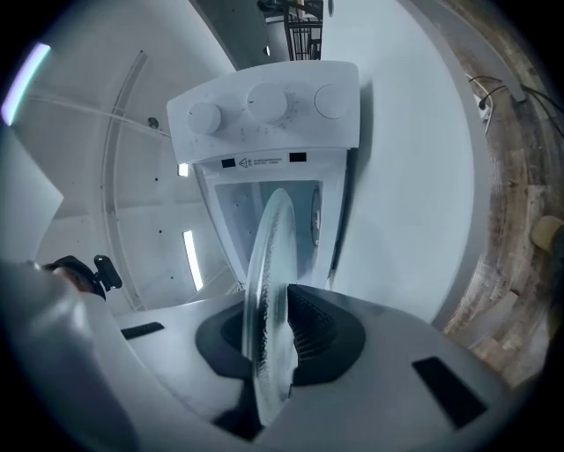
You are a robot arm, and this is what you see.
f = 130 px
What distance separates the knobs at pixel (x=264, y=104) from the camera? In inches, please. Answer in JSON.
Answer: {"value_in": 4.0}
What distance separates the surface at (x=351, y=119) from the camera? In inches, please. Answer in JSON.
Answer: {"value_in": 4.2}
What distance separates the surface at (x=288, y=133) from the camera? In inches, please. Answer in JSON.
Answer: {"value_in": 4.9}
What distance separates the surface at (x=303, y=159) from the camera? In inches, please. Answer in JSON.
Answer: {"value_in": 6.5}
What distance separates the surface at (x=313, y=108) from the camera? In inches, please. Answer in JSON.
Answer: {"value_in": 4.2}
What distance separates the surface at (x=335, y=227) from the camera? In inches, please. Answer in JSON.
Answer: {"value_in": 8.2}
